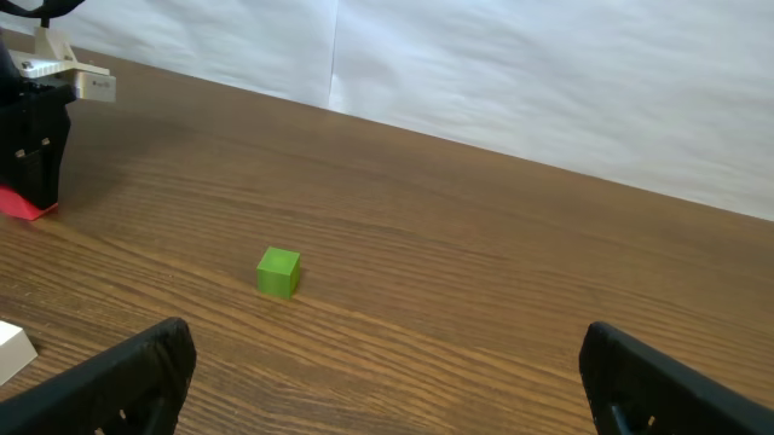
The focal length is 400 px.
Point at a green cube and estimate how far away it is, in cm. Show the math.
Location: (281, 264)
Opposite edges: (273, 295), (283, 251)
Span in the image = √((283 - 273)² + (295 - 251)²) = 45 px
Physical span ≈ 3.6 cm
Depth = focal length × physical span / span in the image = 400 × 3.6 / 45 = 32.0 cm
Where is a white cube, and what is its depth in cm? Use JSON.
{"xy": [17, 351], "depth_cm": 22.8}
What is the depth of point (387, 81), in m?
0.60
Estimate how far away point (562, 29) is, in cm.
50.9
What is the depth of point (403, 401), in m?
0.26
